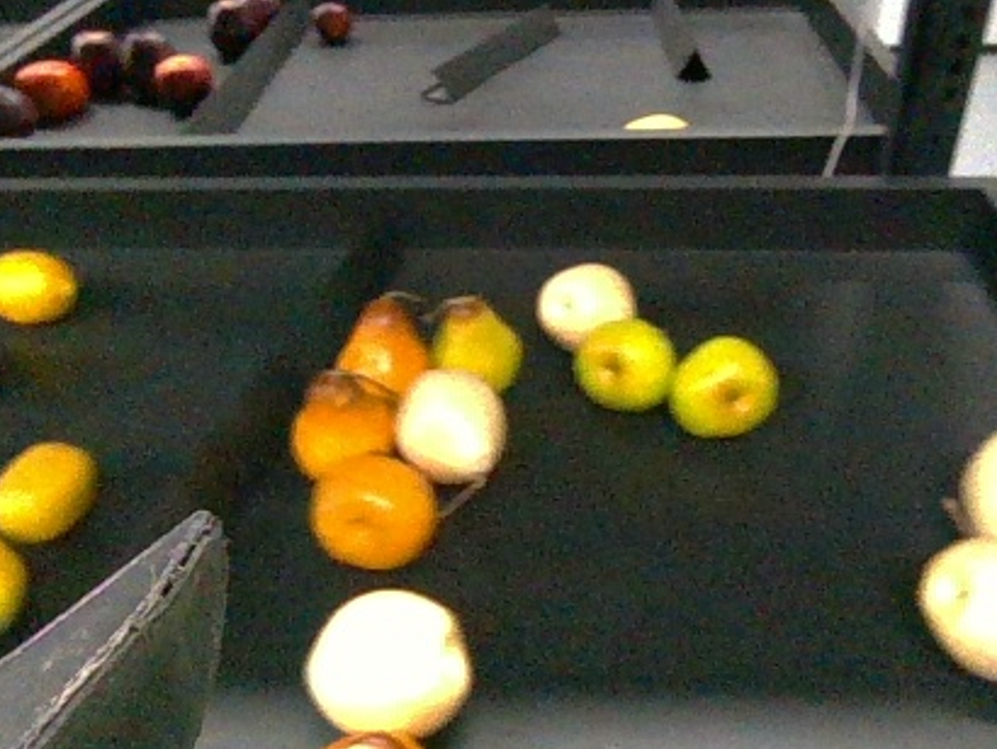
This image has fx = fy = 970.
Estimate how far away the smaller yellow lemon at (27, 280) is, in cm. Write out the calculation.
Physical span ≈ 6.7 cm
Opposite edges: (27, 251), (27, 324)
Span in the image = 324 − 251 = 73 px
Depth = focal length × physical span / span in the image = 970 × 6.7 / 73 = 89.0 cm
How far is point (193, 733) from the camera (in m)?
0.089
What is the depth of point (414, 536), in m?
0.606
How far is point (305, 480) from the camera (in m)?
0.707
